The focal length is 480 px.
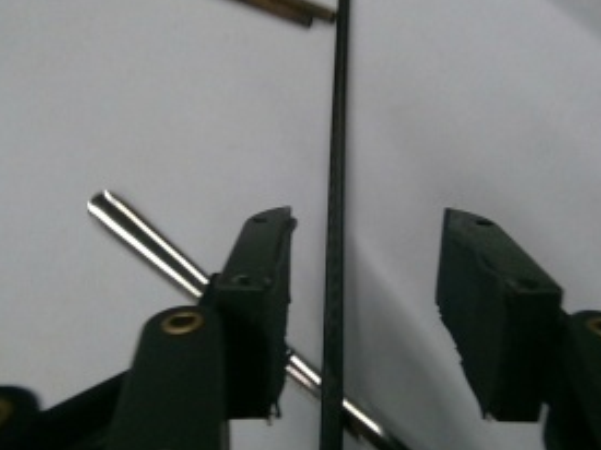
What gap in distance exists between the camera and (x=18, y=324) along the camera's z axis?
0.141 metres

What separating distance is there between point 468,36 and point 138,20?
0.123 meters

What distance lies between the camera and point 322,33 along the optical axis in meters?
0.169

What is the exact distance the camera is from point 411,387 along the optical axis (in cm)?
12.3

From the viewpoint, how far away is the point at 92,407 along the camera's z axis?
0.218ft

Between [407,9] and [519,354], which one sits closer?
[519,354]

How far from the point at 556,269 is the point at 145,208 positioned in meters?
0.123

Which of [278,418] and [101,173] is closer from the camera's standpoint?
[278,418]

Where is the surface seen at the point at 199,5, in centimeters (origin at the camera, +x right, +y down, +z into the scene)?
(-3.9, -8.5, 18.1)

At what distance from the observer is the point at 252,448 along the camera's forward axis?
0.122m

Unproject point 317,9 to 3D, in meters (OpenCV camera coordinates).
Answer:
(0.006, -0.078, 0.169)

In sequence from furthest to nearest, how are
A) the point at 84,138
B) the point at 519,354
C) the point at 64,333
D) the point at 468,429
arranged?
1. the point at 84,138
2. the point at 64,333
3. the point at 468,429
4. the point at 519,354

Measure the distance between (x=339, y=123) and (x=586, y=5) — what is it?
100mm

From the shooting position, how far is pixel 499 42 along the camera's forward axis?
16.0 cm

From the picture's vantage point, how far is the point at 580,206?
136mm

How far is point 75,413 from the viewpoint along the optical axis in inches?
2.56

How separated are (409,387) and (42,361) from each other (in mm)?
102

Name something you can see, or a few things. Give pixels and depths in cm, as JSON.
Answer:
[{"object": "slim steel handle", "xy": [151, 245], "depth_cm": 14.5}]
